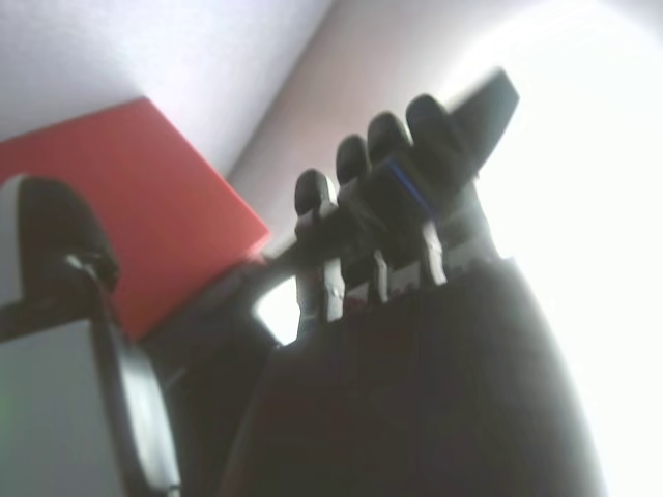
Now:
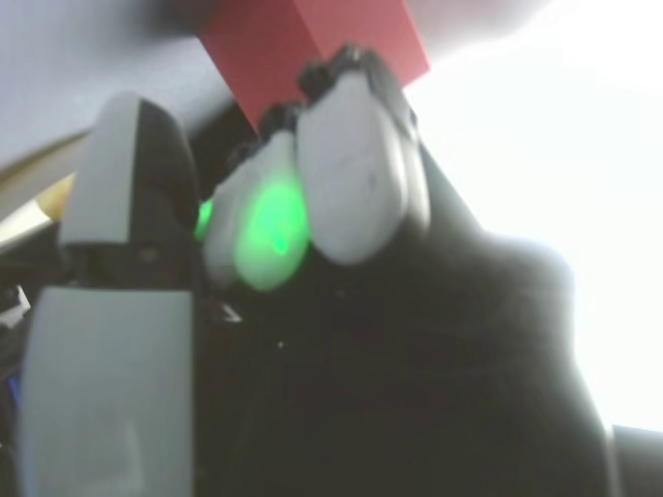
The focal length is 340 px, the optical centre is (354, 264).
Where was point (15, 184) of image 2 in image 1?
out of view
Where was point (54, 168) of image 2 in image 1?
out of view
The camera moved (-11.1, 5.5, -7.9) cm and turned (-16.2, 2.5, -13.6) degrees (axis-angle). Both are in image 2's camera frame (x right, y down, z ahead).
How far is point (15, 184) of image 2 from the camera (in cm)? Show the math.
In image 1: out of view, so can't triangulate
Depth ~ 27.5 cm
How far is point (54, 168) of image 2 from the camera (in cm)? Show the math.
In image 1: out of view, so can't triangulate
Depth ~ 28.5 cm
